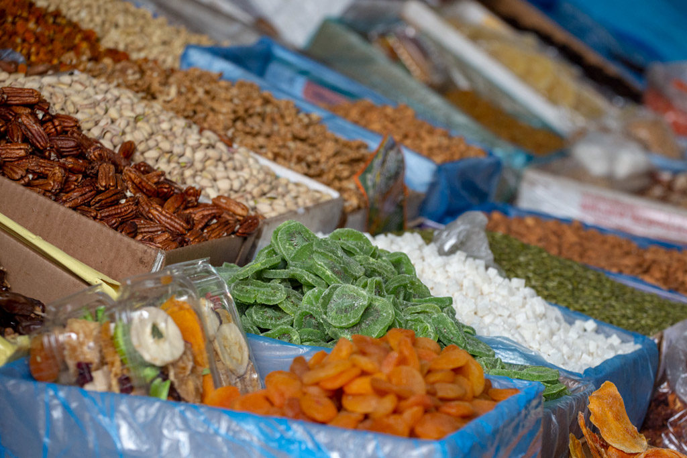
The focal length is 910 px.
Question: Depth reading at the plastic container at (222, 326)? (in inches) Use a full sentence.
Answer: From the viewpoint of this photo, the plastic container at (222, 326) is 34 in away.

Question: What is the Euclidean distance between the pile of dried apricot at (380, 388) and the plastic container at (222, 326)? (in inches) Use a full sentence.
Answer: The 3D distance between the pile of dried apricot at (380, 388) and the plastic container at (222, 326) comes to 7 in.

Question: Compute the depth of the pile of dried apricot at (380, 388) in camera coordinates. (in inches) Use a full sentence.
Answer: The camera depth at the pile of dried apricot at (380, 388) is 30 in.

